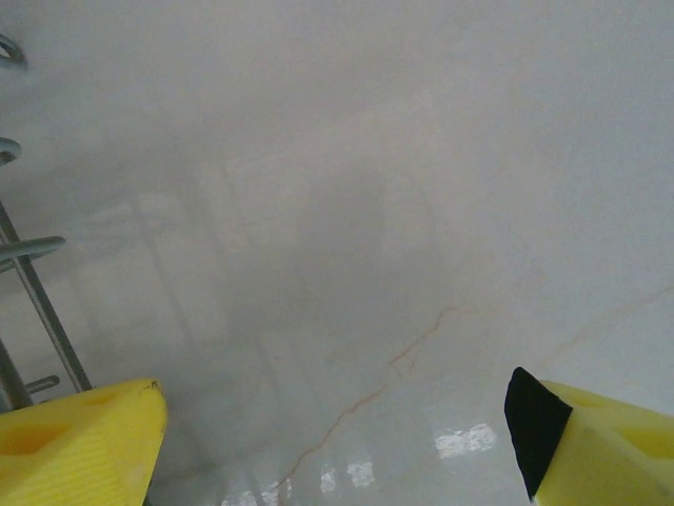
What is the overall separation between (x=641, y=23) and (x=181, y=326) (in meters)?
0.202

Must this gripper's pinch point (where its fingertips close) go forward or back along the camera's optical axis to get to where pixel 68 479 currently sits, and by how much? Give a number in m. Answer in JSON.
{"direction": "back", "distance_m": 0.031}

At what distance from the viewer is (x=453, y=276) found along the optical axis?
15.8 centimetres

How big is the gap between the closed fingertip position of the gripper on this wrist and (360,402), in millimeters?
76

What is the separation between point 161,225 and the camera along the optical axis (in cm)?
15.8

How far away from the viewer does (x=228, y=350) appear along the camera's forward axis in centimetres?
16.4

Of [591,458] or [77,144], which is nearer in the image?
[591,458]

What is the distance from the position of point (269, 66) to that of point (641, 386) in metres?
0.188

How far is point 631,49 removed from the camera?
0.146 metres

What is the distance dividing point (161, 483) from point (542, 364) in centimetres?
16.3

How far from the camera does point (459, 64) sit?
0.485 feet

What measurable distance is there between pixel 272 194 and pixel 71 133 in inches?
3.11

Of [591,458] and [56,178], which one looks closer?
[591,458]

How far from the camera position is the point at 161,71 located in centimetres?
15.0

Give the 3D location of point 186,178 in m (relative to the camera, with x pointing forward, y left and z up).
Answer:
(0.155, 0.056, 0.028)

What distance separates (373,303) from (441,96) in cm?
8.0

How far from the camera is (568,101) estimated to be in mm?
148

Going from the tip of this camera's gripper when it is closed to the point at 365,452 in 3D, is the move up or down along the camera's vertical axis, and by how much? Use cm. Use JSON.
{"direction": "down", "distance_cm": 4.8}

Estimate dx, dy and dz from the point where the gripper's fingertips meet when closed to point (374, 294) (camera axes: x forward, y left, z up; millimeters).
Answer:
(65, -14, 18)

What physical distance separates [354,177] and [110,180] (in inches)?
3.64

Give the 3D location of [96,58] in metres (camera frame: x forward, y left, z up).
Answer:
(0.150, 0.087, 0.071)

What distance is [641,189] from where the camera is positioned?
0.152 metres

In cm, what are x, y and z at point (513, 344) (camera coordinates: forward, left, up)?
(16.1, -7.0, -3.5)

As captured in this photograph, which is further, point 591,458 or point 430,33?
point 430,33

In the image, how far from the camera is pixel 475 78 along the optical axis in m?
0.148
